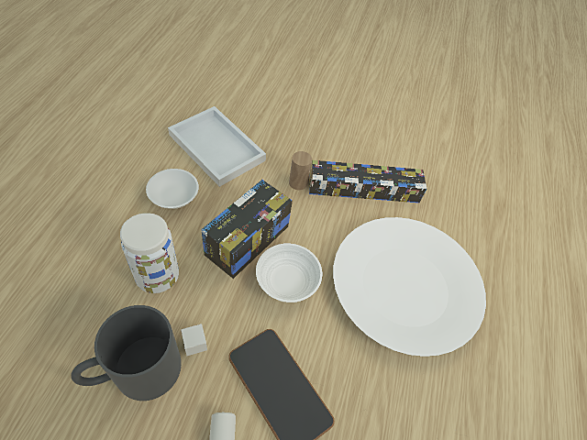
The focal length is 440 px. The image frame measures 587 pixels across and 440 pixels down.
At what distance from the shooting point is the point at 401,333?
2.119 ft

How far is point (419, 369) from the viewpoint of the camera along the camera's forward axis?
626mm

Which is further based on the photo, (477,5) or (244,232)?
(477,5)

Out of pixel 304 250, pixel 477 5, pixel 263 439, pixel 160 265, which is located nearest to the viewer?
pixel 263 439

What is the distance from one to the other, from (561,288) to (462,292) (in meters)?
0.181

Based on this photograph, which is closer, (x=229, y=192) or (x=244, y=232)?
(x=244, y=232)

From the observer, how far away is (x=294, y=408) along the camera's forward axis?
22.49 inches

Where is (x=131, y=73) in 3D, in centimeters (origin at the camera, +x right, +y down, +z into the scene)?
(-34.3, -31.0, 93.7)

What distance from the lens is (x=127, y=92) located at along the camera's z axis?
2.962ft

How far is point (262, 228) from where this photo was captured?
0.656 metres

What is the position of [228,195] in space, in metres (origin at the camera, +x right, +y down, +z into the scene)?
(-0.113, -0.042, 0.773)

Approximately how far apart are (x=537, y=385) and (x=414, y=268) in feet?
0.775

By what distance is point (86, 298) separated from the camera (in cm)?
63.8

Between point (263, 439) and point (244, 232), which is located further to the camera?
point (244, 232)

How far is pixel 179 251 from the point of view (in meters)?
0.698

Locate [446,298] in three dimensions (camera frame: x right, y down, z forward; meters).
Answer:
(0.239, 0.123, 0.693)

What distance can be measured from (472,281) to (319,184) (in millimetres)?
295

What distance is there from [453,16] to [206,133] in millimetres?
805

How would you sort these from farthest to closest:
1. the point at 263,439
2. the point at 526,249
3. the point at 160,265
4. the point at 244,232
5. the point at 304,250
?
the point at 526,249
the point at 304,250
the point at 244,232
the point at 160,265
the point at 263,439

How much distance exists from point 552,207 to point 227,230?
615 millimetres

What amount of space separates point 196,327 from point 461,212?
0.509 meters

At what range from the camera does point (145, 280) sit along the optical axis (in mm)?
614

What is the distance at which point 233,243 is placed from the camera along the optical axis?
63.1 cm
